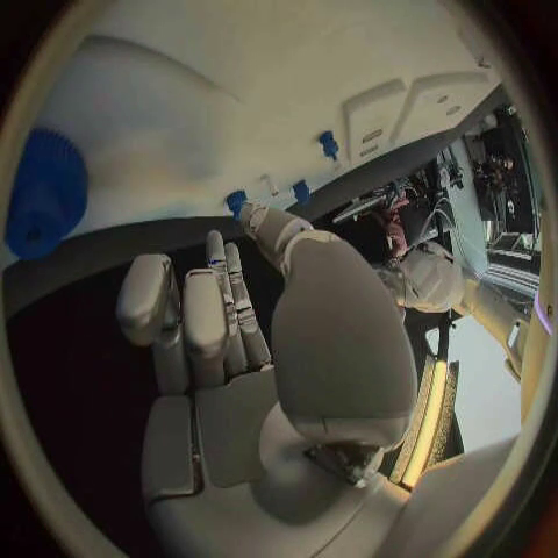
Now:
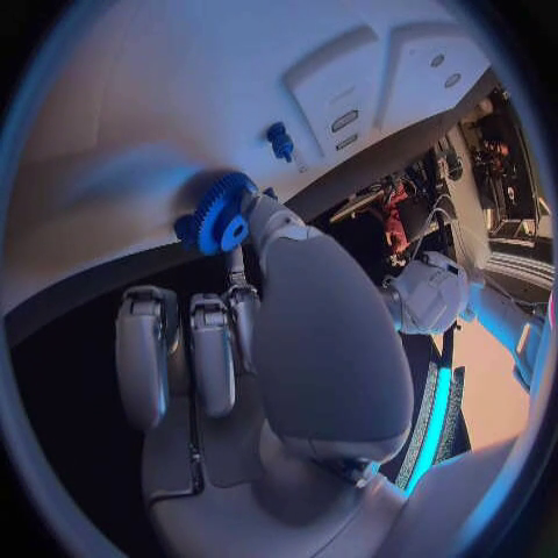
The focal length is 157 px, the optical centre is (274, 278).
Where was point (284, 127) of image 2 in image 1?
[332, 135]
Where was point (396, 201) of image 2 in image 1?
[398, 206]
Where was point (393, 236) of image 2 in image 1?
[394, 241]
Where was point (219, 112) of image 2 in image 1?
[302, 115]
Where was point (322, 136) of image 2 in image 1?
[355, 145]
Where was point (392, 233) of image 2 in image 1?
[393, 237]
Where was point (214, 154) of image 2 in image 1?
[284, 143]
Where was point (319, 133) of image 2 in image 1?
[353, 142]
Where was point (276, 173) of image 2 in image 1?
[313, 168]
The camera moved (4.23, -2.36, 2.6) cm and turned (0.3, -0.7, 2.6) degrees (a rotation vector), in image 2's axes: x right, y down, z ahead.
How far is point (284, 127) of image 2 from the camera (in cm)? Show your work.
Match in image 1: (332, 135)
Lens distortion: too large to triangulate
Depth by eye: about 8.8 cm
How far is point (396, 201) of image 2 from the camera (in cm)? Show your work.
Match in image 1: (398, 206)
Lens distortion: too large to triangulate
Depth by eye: about 113.3 cm
